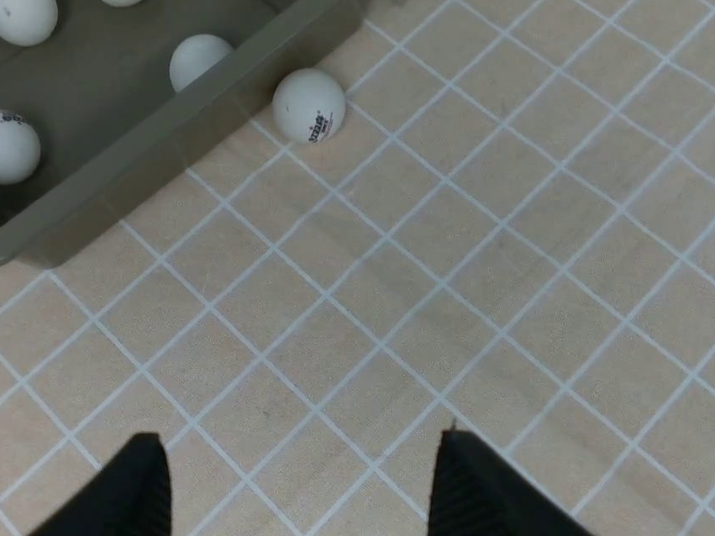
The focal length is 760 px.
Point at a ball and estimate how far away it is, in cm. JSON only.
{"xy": [310, 97], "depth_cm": 40.1}
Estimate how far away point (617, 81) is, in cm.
43.8
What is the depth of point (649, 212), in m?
0.408
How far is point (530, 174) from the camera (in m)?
0.420
